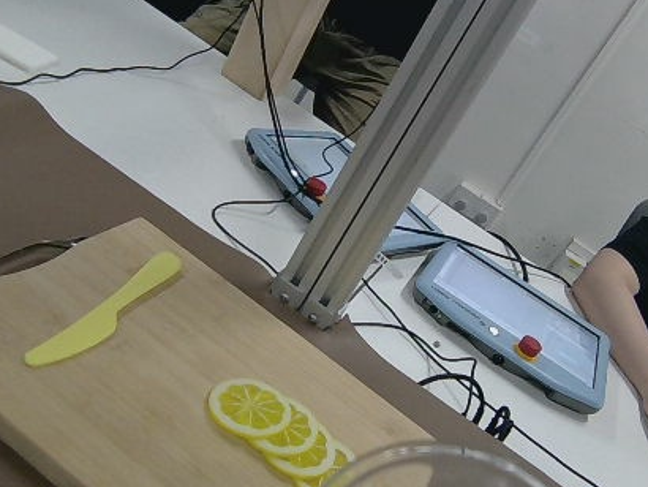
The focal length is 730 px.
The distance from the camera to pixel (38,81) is 101.1cm.
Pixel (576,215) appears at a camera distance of 247.7cm.
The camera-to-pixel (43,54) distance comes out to 107.0cm.
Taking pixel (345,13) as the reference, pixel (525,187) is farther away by 87.8cm.
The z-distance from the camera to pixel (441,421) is 64.3cm.
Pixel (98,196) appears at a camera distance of 68.3cm.
